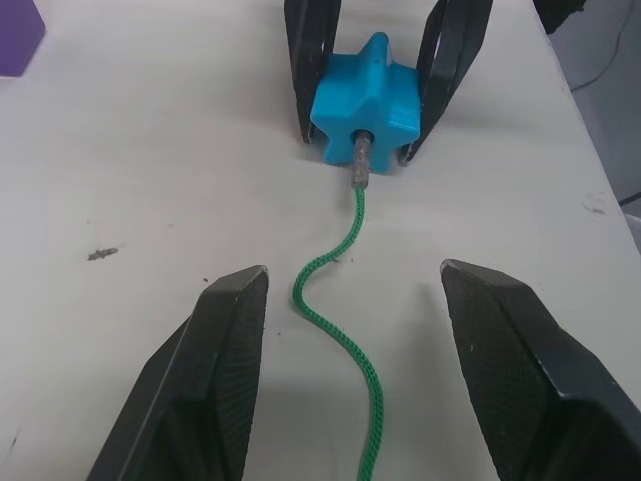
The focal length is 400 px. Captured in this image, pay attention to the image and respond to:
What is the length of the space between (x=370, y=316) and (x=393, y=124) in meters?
0.05

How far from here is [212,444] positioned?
6.1cm

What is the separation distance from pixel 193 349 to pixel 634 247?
0.14 m

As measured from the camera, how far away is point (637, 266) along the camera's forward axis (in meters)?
0.12

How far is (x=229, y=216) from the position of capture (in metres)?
0.12

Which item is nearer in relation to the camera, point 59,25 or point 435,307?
point 435,307

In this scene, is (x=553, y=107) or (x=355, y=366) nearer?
(x=355, y=366)

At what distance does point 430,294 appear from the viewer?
110 millimetres

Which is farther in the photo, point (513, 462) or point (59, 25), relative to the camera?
point (59, 25)

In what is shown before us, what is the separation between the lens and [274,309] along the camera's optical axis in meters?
0.10

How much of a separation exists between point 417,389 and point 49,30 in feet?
0.61

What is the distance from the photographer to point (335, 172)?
0.426 feet

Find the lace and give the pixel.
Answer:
[298, 290]

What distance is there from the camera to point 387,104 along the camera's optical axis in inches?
4.33

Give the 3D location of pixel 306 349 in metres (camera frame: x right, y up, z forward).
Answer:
(-0.003, -0.028, 0.099)

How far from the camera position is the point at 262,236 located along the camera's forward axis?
114 millimetres

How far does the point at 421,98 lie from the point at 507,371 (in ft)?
0.27

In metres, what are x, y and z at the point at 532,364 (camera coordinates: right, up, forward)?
(0.033, -0.019, 0.060)
